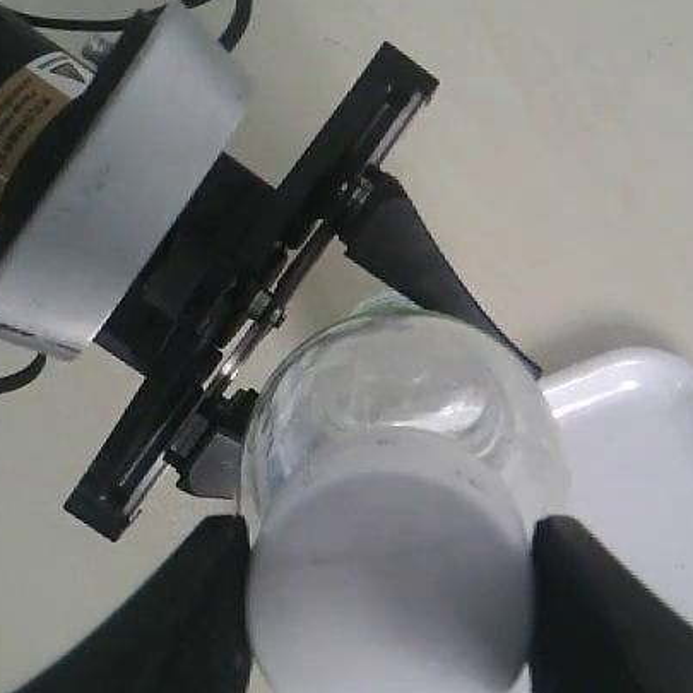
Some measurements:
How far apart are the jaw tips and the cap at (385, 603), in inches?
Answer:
About 0.9 inches straight-line.
